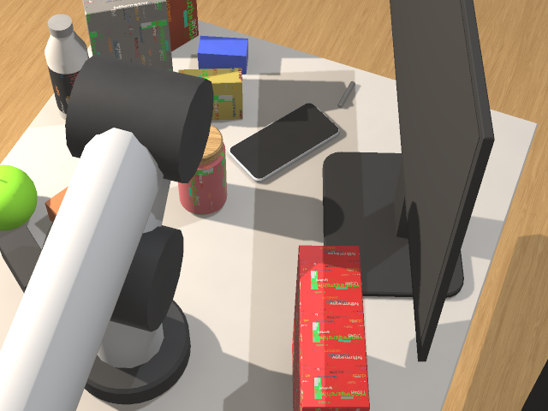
Operator: More than 2 m between the camera and the phone at (283,142)?
Robot: no
Operator: Say which is nearer to the lens: the monitor at (431,166) or the bottle at (63,58).
Robot: the monitor
Operator: The box at (329,331): more than 0.49 m from the lens or not?
Robot: yes
Operator: Pixel (540,110) vs pixel (113,378): is the first one farther from the camera?
Robot: yes
Operator: Is the distance from the camera to pixel (407,41) smaller than the distance from the camera to pixel (60,0)?
Robot: yes
Operator: Could you estimate how far pixel (220,134) is from the camera? In m, please. A rough figure will do.
Robot: roughly 1.16 m
